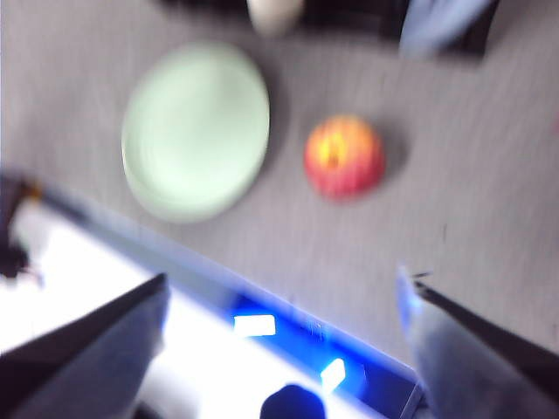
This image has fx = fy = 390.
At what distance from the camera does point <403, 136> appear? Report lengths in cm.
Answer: 38.7 cm
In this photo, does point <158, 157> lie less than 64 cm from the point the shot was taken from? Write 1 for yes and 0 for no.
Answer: 1
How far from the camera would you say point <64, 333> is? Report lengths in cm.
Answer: 8.7 cm
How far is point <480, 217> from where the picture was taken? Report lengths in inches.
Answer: 13.8 in
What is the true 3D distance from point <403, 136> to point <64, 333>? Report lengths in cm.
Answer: 35.5 cm
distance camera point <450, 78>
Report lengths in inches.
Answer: 14.9 in
